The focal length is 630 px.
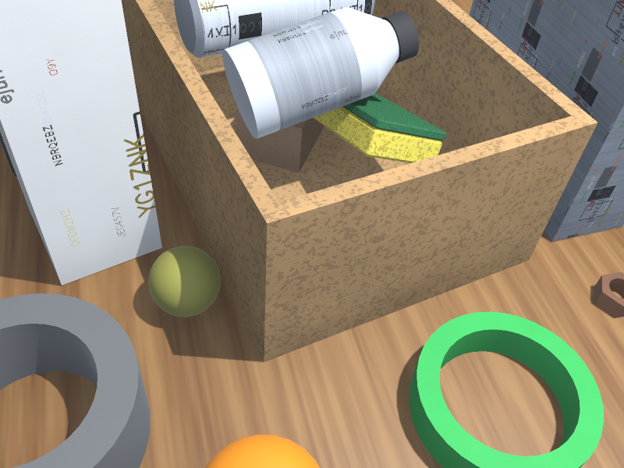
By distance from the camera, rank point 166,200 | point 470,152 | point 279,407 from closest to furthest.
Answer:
point 470,152 → point 279,407 → point 166,200

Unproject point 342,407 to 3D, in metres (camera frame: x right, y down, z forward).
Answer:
(0.017, 0.098, 0.357)

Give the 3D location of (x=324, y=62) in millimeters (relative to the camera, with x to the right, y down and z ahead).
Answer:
(8, -101, 373)

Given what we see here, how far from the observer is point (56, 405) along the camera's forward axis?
1.138 feet

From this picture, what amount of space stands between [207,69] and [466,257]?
0.299 m

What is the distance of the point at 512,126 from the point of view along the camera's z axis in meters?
0.402

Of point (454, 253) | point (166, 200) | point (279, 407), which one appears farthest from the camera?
point (166, 200)

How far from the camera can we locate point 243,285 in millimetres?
364

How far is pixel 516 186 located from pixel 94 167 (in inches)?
9.36

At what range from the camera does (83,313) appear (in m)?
0.331

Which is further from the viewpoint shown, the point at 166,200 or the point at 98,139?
the point at 166,200

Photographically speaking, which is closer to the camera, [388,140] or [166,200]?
[388,140]

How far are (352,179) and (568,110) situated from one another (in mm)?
170

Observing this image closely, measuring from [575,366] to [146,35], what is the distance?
1.085 ft

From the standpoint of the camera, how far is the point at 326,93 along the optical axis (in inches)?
15.01

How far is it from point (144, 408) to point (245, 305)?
0.273 ft

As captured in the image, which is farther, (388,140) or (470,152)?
(388,140)

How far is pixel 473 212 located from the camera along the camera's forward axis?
36.0 centimetres

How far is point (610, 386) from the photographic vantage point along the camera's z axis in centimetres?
37.8

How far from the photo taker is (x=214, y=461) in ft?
0.930

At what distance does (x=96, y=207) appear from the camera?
0.371 meters

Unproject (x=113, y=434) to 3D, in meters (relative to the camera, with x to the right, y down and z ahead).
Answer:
(-0.090, 0.091, 0.289)

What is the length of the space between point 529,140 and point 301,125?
0.558 feet
